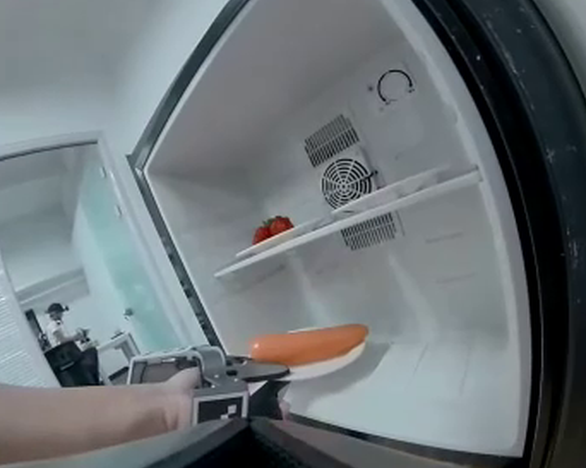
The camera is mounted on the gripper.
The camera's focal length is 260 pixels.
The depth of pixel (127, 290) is 189 centimeters.
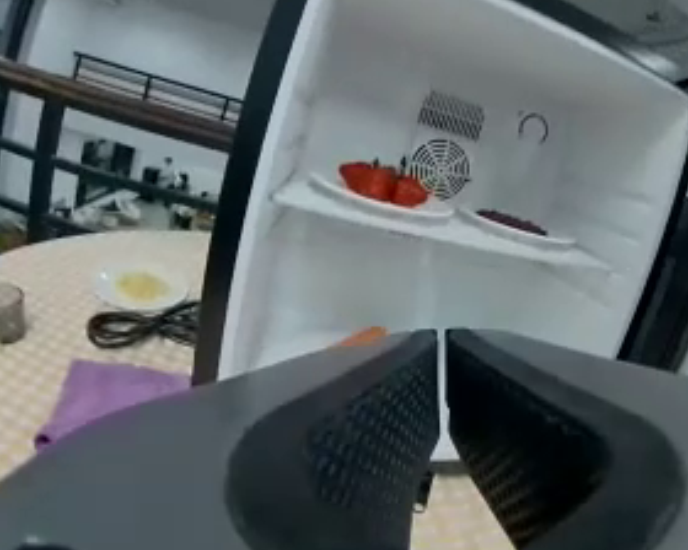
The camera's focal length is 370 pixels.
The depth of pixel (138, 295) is 54 centimeters.
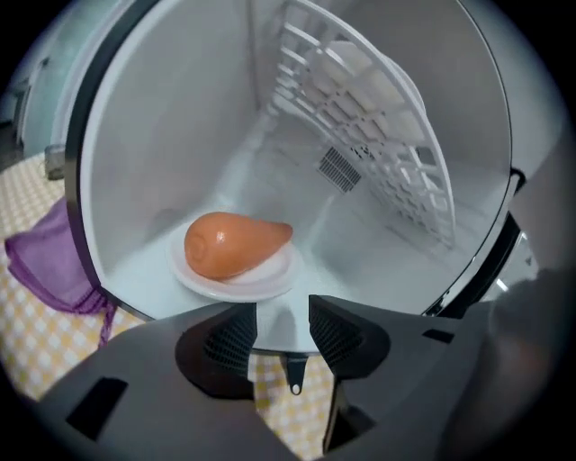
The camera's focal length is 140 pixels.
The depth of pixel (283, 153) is 19 centimeters.
